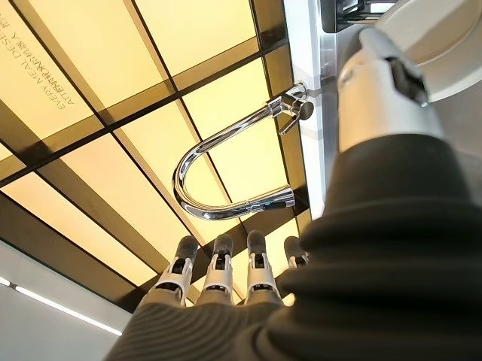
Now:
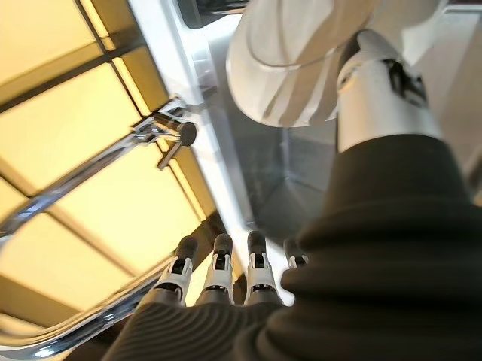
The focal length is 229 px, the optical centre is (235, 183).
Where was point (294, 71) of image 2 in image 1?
hidden
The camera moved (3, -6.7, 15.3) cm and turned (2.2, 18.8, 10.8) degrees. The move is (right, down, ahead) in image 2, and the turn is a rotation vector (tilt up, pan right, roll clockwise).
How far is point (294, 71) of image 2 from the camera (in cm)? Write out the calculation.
Match in image 1: hidden, so can't triangulate
Estimated depth ~ 19.1 cm
